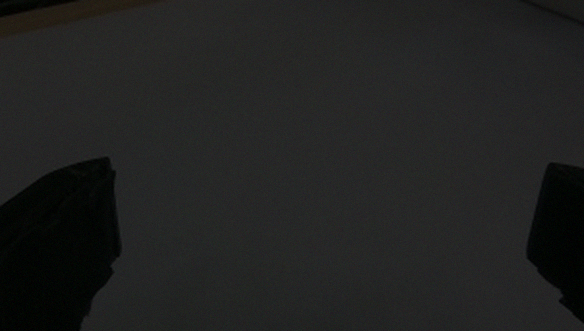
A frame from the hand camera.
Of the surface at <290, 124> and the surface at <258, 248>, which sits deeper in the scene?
The surface at <290, 124>.
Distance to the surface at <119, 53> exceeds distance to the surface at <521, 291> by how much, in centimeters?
Roughly 13.9 cm.
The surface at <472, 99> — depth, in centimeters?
Roughly 28.1 cm.
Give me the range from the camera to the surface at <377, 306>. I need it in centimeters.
Roughly 17.3 cm.
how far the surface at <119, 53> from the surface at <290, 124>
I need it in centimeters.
Roughly 15.8 cm.
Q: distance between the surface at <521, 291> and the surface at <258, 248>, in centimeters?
Roughly 11.5 cm.
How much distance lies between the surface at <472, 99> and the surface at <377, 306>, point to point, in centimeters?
Roughly 17.1 cm.
